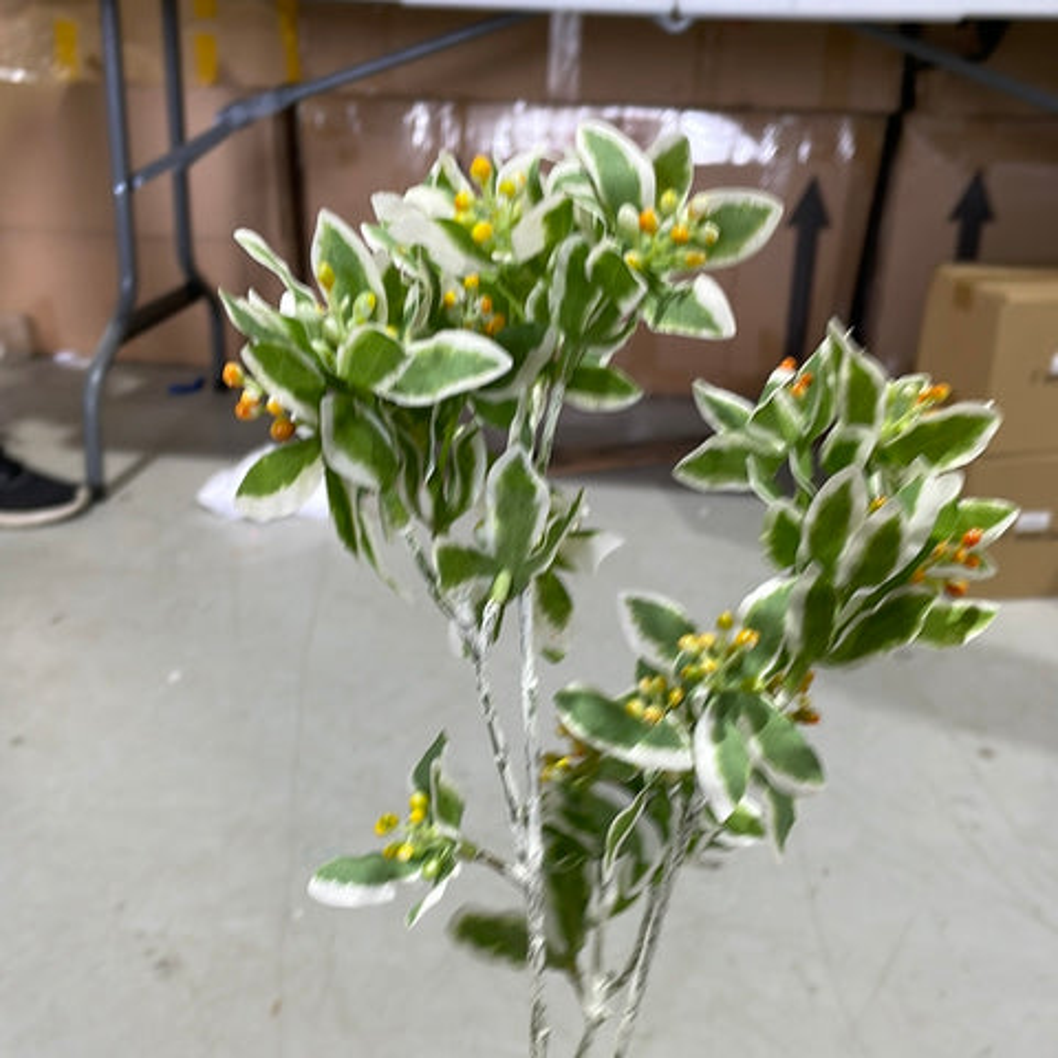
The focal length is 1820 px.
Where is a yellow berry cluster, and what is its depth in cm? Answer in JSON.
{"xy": [488, 203], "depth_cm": 59.8}
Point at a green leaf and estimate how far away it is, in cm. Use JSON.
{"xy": [622, 730], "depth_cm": 60.7}
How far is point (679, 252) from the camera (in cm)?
59.0
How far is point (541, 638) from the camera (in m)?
0.68
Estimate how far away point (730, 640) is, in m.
0.63
